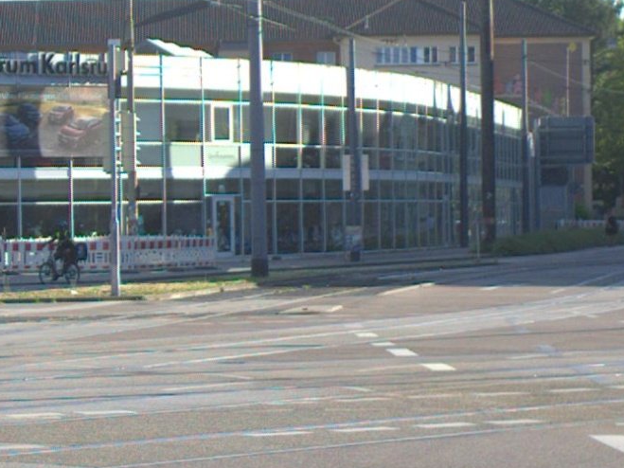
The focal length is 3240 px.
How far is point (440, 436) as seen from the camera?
22.7m

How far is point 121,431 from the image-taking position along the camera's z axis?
23464 mm

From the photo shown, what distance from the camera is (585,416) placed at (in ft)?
80.3

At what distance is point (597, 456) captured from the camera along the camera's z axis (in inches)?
834

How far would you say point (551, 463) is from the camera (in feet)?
66.8

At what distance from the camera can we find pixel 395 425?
23.7 metres

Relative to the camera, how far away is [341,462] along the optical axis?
2046 centimetres
